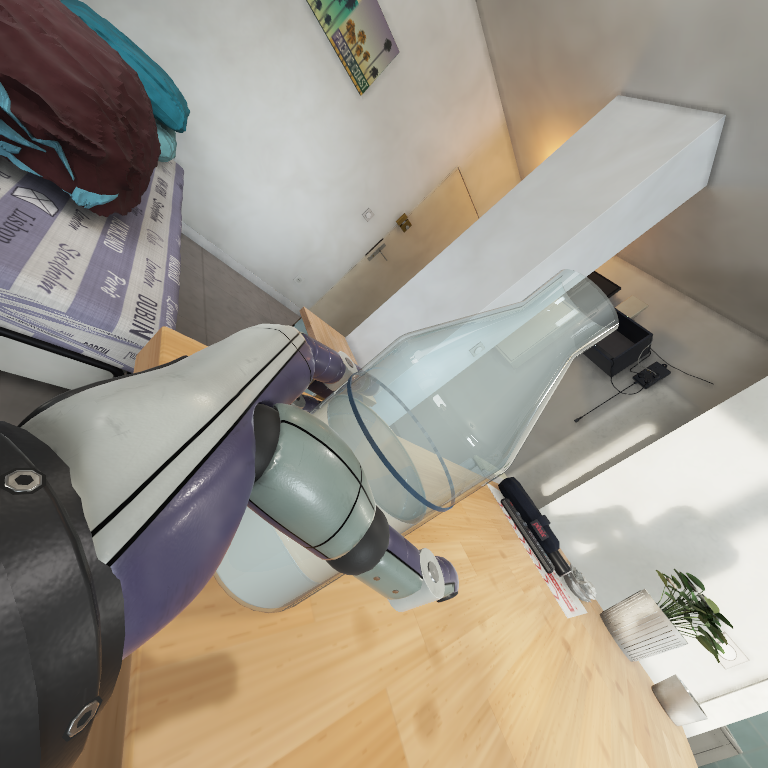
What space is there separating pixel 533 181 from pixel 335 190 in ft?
5.07

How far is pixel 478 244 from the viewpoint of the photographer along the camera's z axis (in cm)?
187.0

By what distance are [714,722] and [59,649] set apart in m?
1.99

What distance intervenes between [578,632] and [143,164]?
1.90 meters

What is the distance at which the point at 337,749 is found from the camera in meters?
0.15

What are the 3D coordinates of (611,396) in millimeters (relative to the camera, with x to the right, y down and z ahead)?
(1683, 92, 2339)

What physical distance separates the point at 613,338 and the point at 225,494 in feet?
9.98

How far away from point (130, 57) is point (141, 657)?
235.0cm

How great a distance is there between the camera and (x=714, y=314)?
2.19 m

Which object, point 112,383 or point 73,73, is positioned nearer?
point 112,383

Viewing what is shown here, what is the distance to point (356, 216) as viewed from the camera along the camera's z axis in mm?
2818

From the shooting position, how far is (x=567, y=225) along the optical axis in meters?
1.59

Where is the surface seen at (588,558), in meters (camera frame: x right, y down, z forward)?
(0.951, 0.812, 1.471)

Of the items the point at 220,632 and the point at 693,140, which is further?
the point at 693,140

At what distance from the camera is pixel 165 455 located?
0.180ft

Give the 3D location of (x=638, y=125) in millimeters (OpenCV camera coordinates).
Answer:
(1275, -1295, 1584)

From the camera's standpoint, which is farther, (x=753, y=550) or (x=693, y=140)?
(x=693, y=140)

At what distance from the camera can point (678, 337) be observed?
7.377 feet

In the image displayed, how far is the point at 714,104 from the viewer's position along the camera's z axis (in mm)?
1384

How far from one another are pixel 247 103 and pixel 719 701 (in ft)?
12.22

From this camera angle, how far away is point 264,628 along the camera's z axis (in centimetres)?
15.6

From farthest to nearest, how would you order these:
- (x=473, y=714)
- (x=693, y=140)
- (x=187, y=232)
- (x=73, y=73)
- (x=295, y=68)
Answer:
(x=187, y=232)
(x=295, y=68)
(x=693, y=140)
(x=73, y=73)
(x=473, y=714)

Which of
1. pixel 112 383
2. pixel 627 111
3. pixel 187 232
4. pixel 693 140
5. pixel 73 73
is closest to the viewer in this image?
pixel 112 383
